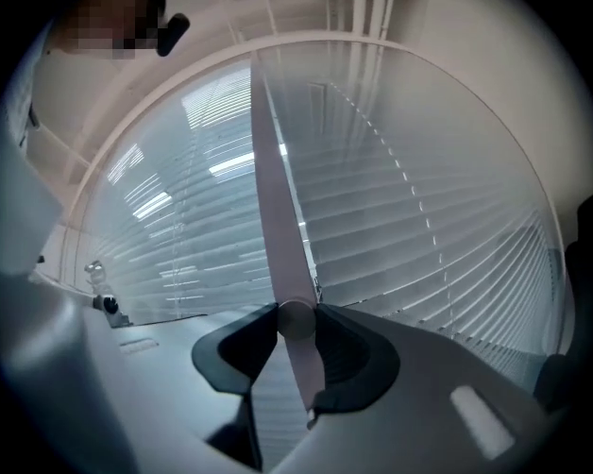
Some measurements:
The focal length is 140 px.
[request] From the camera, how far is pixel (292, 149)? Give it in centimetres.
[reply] 21.3 cm
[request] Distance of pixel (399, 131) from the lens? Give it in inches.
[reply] 7.9 in
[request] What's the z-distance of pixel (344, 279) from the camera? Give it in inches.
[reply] 6.1 in
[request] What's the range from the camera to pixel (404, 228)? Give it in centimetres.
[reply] 15.9 cm
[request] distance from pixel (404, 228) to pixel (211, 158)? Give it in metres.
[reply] 0.367 m
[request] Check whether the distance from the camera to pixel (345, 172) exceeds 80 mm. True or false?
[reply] true
